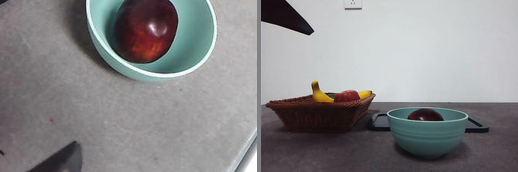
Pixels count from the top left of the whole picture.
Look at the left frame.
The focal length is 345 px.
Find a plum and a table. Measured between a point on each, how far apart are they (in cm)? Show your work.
Plum: at (145, 25), depth ~ 29.7 cm
Table: at (153, 135), depth ~ 31.8 cm
Gap across the image ~ 9.8 cm
Depth gap = 31.8 - 29.7 = 2.1 cm
Total distance = sqrt(gap across the image**2 + depth gap**2) = sqrt(9.8**2 + 2.1**2) = 10.0 cm
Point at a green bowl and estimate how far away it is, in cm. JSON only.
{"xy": [199, 46], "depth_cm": 34.0}
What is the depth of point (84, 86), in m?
0.312
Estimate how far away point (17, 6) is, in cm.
31.8
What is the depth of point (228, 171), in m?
0.332
